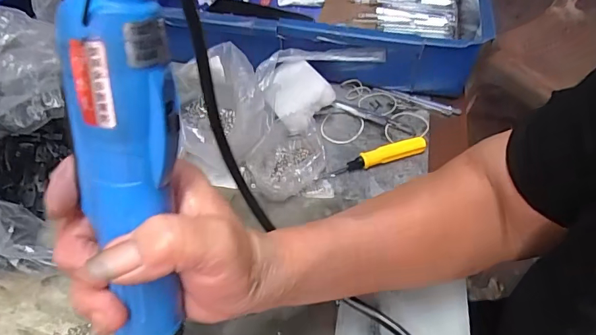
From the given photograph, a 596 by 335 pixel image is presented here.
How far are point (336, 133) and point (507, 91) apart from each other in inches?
28.66

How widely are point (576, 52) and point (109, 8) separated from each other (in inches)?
44.05

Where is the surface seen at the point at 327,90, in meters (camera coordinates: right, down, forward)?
(0.030, -0.078, 0.452)

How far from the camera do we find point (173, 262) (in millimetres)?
178

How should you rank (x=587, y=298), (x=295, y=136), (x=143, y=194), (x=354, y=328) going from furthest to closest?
(x=295, y=136) → (x=354, y=328) → (x=587, y=298) → (x=143, y=194)

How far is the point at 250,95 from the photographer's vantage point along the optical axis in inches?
17.20

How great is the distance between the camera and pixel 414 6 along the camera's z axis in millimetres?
581

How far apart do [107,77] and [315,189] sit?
0.28 meters

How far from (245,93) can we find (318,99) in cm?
7.3

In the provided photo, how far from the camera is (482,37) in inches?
17.18

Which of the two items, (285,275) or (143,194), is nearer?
(143,194)

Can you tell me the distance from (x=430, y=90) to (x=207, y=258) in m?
0.38

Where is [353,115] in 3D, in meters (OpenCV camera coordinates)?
(0.059, -0.055, 0.479)

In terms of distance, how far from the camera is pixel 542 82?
3.382 ft

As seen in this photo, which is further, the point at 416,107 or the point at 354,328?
the point at 416,107

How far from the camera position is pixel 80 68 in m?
0.15

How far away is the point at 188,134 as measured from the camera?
40.7 cm

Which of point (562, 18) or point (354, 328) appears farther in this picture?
point (562, 18)

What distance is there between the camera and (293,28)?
0.46 metres

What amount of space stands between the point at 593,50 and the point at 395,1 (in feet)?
2.28

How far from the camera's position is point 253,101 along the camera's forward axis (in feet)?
1.42

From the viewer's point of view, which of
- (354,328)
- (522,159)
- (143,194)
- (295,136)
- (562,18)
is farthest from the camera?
(562,18)

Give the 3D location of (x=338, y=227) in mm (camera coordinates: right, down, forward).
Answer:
(23, 35, 260)
